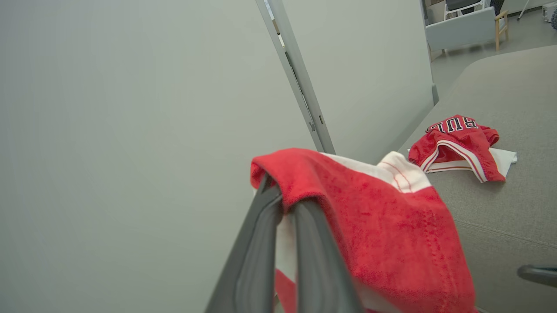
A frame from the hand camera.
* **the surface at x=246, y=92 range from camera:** 23.6 in
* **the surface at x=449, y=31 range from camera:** 76.5 in
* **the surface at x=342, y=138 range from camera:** 33.2 in
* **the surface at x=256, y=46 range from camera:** 23.4 in
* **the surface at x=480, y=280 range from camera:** 15.4 in
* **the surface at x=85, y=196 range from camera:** 16.6 in
